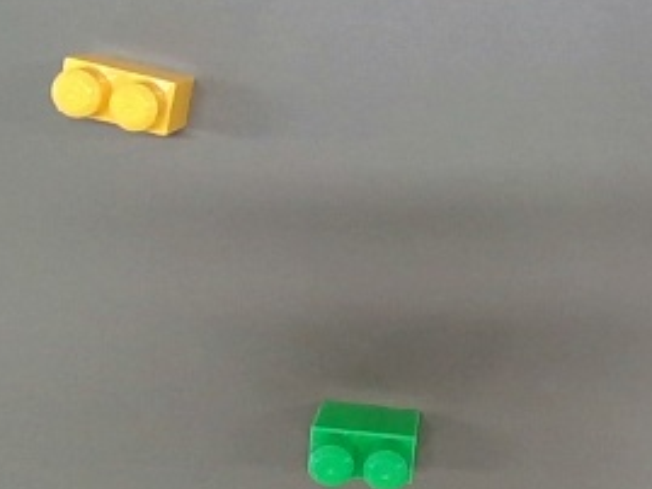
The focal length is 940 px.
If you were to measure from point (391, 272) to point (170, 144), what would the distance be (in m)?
0.153

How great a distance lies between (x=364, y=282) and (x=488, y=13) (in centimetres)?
18.0

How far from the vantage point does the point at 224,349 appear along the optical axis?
61.1 cm

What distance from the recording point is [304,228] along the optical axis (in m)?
0.582

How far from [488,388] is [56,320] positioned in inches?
10.73

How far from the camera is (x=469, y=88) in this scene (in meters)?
0.543

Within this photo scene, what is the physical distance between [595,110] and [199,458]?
0.335m

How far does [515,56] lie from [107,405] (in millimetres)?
338

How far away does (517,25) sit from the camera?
0.529 meters

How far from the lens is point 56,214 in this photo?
0.602 m

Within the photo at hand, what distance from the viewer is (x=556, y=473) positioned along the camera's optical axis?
0.603 metres

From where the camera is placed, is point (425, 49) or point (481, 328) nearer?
point (425, 49)

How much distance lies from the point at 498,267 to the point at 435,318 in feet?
0.167

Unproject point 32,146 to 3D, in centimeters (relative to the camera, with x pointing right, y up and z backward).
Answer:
(-17.3, 6.0, -59.2)

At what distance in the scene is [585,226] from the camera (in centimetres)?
55.5

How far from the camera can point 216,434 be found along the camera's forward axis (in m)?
0.628

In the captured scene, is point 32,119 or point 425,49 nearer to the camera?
point 425,49

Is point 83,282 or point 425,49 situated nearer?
point 425,49

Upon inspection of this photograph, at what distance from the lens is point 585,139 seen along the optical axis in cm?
54.1

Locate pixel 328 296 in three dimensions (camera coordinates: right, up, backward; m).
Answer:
(0.004, -0.031, -0.591)

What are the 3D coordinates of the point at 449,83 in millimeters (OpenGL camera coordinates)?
(73, 95, -544)
